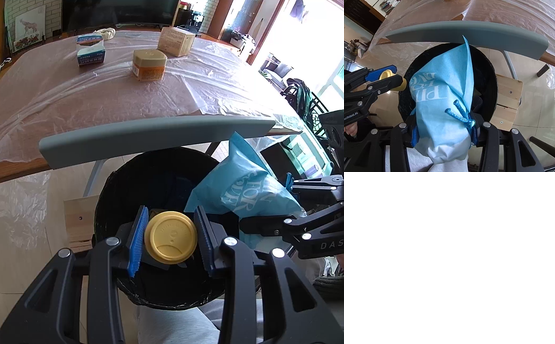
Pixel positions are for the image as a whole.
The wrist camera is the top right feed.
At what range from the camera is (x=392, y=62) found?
1.360ft

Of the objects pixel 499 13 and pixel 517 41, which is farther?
pixel 499 13

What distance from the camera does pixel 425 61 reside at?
258 mm

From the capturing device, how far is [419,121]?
7.6 centimetres

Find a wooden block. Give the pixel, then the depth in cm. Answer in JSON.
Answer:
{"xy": [507, 101], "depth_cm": 35.3}

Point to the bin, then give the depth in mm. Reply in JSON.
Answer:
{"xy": [488, 77], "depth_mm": 182}

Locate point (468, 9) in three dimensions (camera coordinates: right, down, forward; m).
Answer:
(0.034, -0.125, 0.125)

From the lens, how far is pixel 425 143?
7.5 centimetres

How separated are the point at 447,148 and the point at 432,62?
0.271ft

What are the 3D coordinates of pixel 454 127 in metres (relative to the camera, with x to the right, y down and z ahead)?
(0.004, 0.033, 0.074)

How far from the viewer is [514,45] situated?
0.091 meters

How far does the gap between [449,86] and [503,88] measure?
366 mm

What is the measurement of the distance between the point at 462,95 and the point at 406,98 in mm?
209

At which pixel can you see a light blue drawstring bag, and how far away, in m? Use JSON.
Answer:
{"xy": [443, 87], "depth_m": 0.084}

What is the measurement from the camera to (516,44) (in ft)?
0.286

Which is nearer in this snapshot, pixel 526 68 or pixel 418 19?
pixel 418 19

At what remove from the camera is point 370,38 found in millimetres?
2199

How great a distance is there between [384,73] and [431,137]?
121mm

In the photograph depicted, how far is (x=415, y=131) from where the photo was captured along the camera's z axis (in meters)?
0.074

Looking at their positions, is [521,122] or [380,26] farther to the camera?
[521,122]
